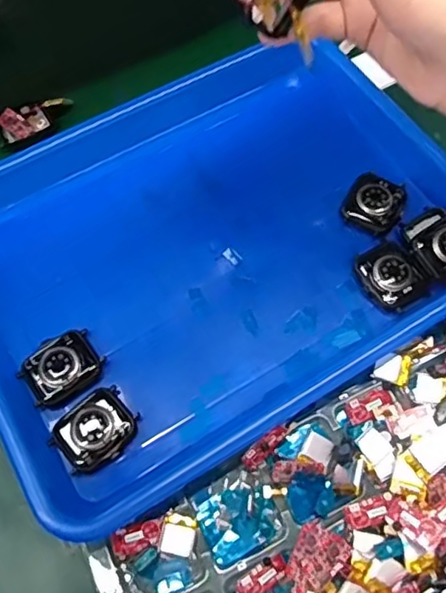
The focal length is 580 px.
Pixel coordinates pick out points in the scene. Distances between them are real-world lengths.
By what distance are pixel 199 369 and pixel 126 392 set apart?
45 mm

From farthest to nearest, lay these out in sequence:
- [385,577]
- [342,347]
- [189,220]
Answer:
1. [189,220]
2. [342,347]
3. [385,577]

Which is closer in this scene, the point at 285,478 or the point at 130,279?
the point at 285,478

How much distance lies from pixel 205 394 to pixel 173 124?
20.1 cm

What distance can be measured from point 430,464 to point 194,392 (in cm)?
13.8

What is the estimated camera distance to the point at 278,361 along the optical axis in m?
0.356

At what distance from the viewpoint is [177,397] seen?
0.347 m

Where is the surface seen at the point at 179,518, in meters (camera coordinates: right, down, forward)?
(-0.024, 0.123, 0.325)

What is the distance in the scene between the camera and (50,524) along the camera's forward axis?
0.298 m

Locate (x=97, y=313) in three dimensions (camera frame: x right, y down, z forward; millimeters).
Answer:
(-80, 11, 372)

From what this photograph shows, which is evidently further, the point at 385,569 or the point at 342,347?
the point at 342,347

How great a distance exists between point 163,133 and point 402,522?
0.299m

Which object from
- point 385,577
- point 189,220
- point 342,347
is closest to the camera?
point 385,577

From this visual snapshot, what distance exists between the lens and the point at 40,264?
386mm

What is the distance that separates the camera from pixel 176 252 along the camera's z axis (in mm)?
388

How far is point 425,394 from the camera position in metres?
0.352

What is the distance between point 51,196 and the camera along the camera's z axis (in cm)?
40.5

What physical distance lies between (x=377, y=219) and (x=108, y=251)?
0.596ft

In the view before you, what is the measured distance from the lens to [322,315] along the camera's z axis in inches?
14.42

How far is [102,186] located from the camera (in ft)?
1.349

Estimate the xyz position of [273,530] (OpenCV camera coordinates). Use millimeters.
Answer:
(28, 132, 330)

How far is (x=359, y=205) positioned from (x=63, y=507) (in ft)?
0.839

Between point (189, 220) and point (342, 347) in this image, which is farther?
point (189, 220)
